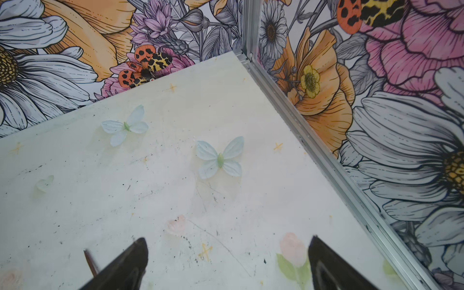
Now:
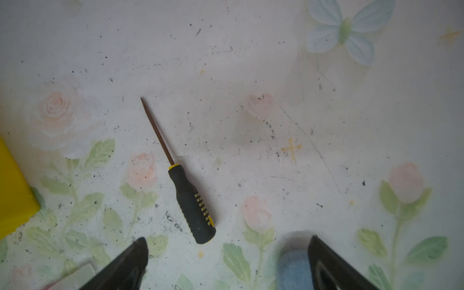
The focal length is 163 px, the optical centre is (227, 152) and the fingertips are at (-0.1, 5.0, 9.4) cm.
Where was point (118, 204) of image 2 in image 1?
out of view
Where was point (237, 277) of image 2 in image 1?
out of view
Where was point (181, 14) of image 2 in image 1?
[117, 179]
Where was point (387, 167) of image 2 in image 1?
[276, 242]
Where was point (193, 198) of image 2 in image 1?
out of view
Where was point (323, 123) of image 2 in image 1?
[223, 223]
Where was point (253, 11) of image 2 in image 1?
[163, 165]
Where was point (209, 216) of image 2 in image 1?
out of view
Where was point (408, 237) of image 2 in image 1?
out of view
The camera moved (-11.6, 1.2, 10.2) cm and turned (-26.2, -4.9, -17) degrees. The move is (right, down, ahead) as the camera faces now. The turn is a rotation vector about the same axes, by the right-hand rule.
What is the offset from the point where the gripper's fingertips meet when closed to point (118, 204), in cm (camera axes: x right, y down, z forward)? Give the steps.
Same point in image 1: out of view, so can't triangulate
Depth ≈ 21.9 cm
Right of the camera ≈ -14.7 cm
Down from the camera ≈ 6.5 cm
Offset = (right, down, depth) − fingertips = (-14.7, 6.5, 21.9) − (-0.1, 5.0, 9.4) = (-14.6, 1.5, 12.5) cm
Would closing now pinch that exact spot? no
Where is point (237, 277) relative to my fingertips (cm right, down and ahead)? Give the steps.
Same point in image 1: out of view, so can't triangulate
Depth ≈ 20.8 cm
Right of the camera ≈ 1.3 cm
Down from the camera ≈ 15.0 cm
Offset = (right, down, depth) − fingertips = (1.3, 15.0, 20.8) − (-0.1, 5.0, 9.4) = (1.4, 10.0, 11.4) cm
Would closing now pinch that exact spot? no
